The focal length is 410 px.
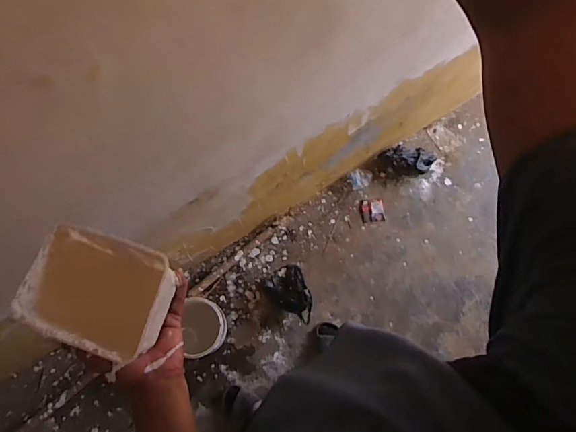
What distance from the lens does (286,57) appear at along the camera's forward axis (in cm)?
70.0

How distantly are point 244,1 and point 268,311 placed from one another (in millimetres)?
1133

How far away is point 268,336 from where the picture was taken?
4.787 ft

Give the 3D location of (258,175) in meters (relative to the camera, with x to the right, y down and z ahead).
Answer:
(-0.081, -0.109, 1.113)

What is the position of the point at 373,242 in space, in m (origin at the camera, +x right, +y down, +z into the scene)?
(0.329, 0.102, 1.587)

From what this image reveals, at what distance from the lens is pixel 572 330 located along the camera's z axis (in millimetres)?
203

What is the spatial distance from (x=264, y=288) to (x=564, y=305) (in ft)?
4.38

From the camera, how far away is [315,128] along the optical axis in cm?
106.7

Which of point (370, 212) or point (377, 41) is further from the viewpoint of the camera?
point (370, 212)

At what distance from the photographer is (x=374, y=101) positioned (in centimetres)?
115.1

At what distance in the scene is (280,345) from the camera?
57.20 inches

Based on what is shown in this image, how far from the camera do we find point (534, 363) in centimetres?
21.3

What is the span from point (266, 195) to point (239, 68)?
2.108 feet

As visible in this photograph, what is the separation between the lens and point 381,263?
1.57 m

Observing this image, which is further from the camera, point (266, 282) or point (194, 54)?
point (266, 282)

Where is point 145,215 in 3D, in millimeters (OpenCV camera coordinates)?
(-310, -1, 900)

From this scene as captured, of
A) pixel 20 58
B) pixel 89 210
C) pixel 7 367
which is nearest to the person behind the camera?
pixel 20 58

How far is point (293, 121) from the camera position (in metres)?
0.96

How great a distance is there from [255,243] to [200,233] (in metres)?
0.32

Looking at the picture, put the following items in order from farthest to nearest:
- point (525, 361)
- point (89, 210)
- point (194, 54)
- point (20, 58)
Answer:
point (89, 210)
point (194, 54)
point (20, 58)
point (525, 361)

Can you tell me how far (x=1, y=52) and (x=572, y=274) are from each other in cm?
52.1

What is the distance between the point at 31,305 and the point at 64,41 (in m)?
0.30

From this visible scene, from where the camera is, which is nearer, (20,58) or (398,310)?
(20,58)
